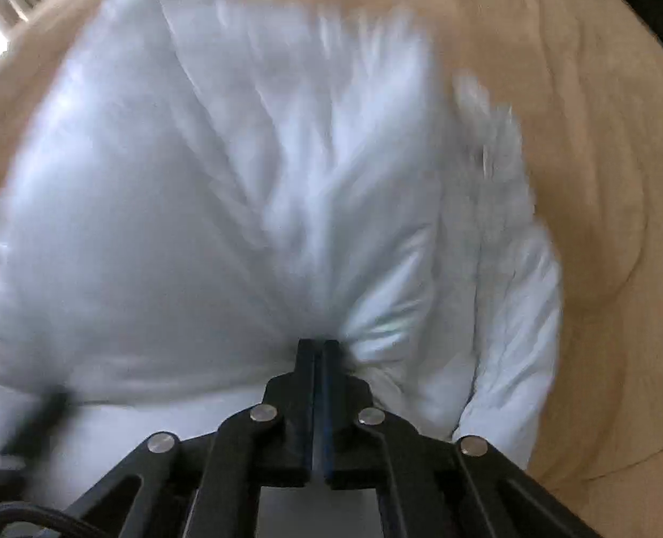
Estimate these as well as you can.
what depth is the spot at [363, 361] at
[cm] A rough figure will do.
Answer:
11 cm
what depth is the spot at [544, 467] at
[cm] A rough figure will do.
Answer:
14 cm
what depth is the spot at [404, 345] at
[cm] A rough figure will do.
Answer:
11 cm
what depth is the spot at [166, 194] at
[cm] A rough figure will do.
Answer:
11 cm
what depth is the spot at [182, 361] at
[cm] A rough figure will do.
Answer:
11 cm
